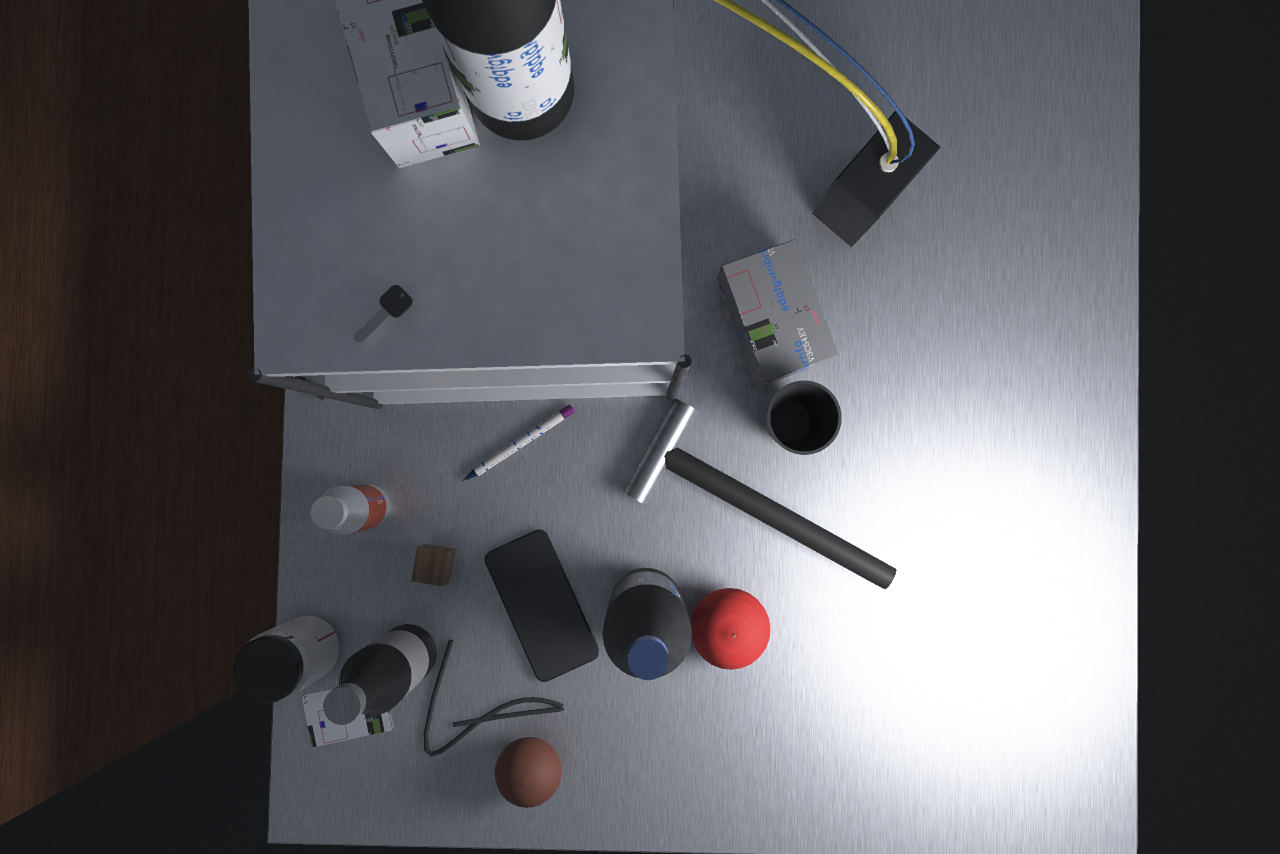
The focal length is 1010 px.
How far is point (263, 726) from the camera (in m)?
1.910
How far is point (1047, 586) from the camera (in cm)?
104.5
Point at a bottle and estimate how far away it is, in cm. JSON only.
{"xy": [381, 674], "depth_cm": 87.6}
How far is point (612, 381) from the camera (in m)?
0.876
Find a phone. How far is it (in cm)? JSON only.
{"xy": [541, 605], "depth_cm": 103.6}
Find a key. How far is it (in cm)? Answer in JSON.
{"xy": [387, 309], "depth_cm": 71.4}
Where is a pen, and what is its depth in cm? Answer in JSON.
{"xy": [520, 442], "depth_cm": 104.1}
